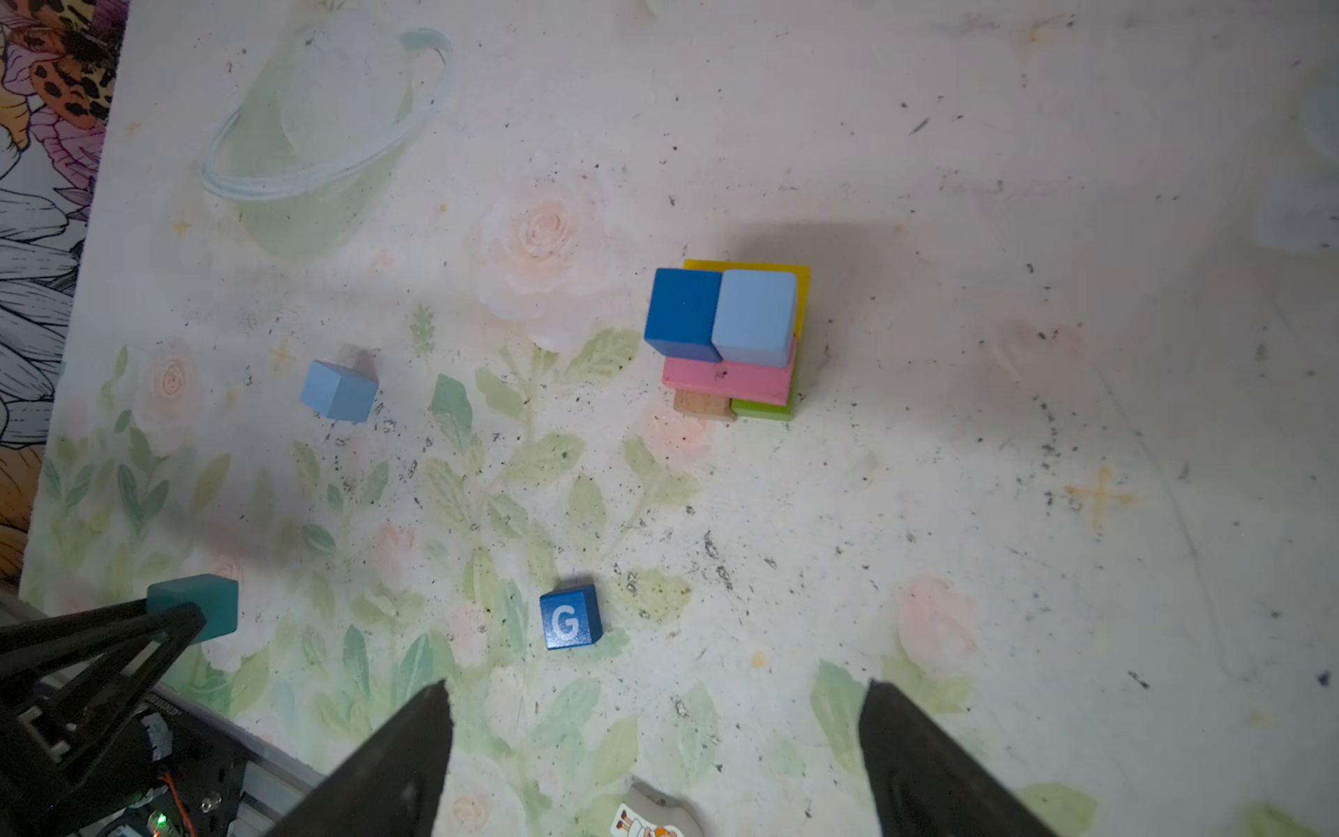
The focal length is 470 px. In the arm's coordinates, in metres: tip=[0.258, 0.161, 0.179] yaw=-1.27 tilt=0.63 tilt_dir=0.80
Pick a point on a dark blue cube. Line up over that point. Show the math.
Dark blue cube: at (685, 291)
Going straight down, the gripper lands at: (754, 564)
Offset right in the picture ≈ -0.017 m
Offset up in the picture ≈ 0.117 m
Picture right, in the arm's axes = (cos(yaw), sin(yaw)) = (cos(-1.27), sin(-1.27)) = (0.296, -0.955)
Picture up, in the arm's axes = (-sin(yaw), cos(yaw)) = (0.955, 0.296)
Move = offset right × picture right + offset up × picture up = -0.017 × (0.296, -0.955) + 0.117 × (0.955, 0.296) = (0.107, 0.051) m
Target = tip + move = (0.258, 0.161) + (0.107, 0.051) = (0.365, 0.212) m
Length of the move = √(0.107² + 0.051²) = 0.119 m
Lined up before the move (within 0.02 m)? 0.119 ≥ 0.02, so no
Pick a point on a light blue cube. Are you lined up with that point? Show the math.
Light blue cube: at (760, 294)
Going straight down, the gripper lands at: (754, 564)
Offset right in the picture ≈ 0.013 m
Offset up in the picture ≈ 0.112 m
Picture right, in the arm's axes = (cos(yaw), sin(yaw)) = (cos(-1.27), sin(-1.27)) = (0.296, -0.955)
Picture up, in the arm's axes = (-sin(yaw), cos(yaw)) = (0.955, 0.296)
Move = offset right × picture right + offset up × picture up = 0.013 × (0.296, -0.955) + 0.112 × (0.955, 0.296) = (0.111, 0.021) m
Target = tip + move = (0.258, 0.161) + (0.111, 0.021) = (0.369, 0.182) m
Length of the move = √(0.111² + 0.021²) = 0.113 m
Lined up (within 0.02 m)? 0.113 ≥ 0.02, so no
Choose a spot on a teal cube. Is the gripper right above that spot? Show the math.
Teal cube: at (211, 591)
Going straight down, the gripper lands at: (754, 564)
Offset right in the picture ≈ -0.307 m
Offset up in the picture ≈ -0.017 m
Picture right, in the arm's axes = (cos(yaw), sin(yaw)) = (cos(-1.27), sin(-1.27)) = (0.296, -0.955)
Picture up, in the arm's axes = (-sin(yaw), cos(yaw)) = (0.955, 0.296)
Move = offset right × picture right + offset up × picture up = -0.307 × (0.296, -0.955) + (-0.017) × (0.955, 0.296) = (-0.107, 0.288) m
Target = tip + move = (0.258, 0.161) + (-0.107, 0.288) = (0.151, 0.449) m
Length of the move = √((-0.107)² + 0.288²) = 0.307 m
Lined up (within 0.02 m)? 0.307 ≥ 0.02, so no
